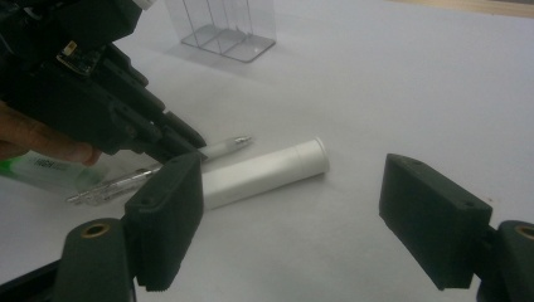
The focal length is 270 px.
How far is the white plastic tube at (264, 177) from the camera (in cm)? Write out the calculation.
Physical size: about 2.5 cm
Edge pixels: (258, 156), (269, 191)
Size in pixels = sqrt((269 - 258)^2 + (191 - 156)^2) = 37 px
Depth = focal length * physical size / size in pixels = 270 * 2.5 / 37 = 18.2 cm
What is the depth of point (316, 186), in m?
0.196
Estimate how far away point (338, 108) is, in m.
0.248
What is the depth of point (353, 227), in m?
0.173
